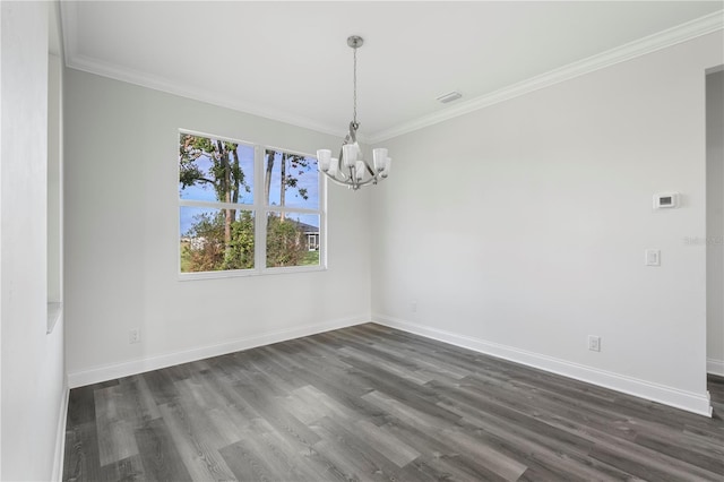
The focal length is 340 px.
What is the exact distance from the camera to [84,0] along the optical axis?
2.23 meters

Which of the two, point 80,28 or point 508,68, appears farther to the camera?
point 508,68

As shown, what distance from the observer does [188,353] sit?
347 centimetres

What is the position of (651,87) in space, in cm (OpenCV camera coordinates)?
(229, -122, 270)

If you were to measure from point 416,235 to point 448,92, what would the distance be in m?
1.76

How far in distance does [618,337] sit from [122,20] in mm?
4563

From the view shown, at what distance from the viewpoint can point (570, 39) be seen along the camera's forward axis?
2.66 meters

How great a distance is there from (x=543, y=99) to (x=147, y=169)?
3.87 metres

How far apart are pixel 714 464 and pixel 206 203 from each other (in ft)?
14.4

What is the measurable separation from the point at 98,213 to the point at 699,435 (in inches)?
189

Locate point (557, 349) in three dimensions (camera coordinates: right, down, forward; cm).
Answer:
(184, 102, 321)

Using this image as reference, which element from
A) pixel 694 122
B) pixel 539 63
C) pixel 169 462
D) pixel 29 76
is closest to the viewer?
pixel 29 76

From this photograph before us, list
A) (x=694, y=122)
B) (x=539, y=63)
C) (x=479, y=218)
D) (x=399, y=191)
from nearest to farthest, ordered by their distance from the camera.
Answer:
(x=694, y=122), (x=539, y=63), (x=479, y=218), (x=399, y=191)

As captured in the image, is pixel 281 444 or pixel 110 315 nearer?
pixel 281 444

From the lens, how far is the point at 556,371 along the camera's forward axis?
126 inches

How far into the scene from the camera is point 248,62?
9.83 ft

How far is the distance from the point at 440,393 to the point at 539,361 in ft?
3.92

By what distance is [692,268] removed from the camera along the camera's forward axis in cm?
252

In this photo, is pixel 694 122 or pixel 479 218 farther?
pixel 479 218

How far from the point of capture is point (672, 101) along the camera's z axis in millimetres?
2607

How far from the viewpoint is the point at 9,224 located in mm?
700

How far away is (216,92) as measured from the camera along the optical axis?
3.56 m

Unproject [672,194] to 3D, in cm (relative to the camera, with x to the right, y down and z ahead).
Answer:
(236, -36, 259)
